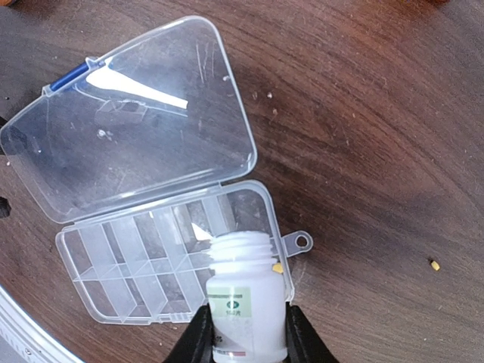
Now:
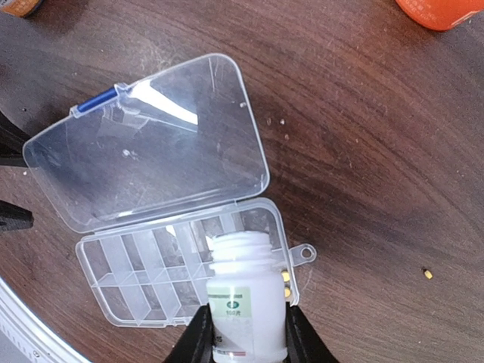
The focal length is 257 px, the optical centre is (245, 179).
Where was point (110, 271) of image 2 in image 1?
[90, 263]
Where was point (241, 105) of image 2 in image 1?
[224, 78]
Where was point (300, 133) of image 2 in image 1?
[290, 107]
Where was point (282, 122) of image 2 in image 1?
[269, 95]
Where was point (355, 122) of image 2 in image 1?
[351, 94]
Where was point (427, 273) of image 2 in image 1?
[434, 264]
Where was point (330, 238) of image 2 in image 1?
[327, 225]
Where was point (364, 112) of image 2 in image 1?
[361, 84]
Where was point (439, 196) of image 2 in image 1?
[446, 178]
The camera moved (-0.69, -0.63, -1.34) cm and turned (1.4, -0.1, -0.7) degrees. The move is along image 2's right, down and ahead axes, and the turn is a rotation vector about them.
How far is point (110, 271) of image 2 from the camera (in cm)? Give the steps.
Match in image 1: (90, 263)
Lens distortion: too large to triangulate
Estimated depth ≈ 15.1 cm
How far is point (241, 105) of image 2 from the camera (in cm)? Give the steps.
Match in image 1: (224, 78)
Lens distortion: too large to triangulate
Estimated depth ≈ 12.7 cm
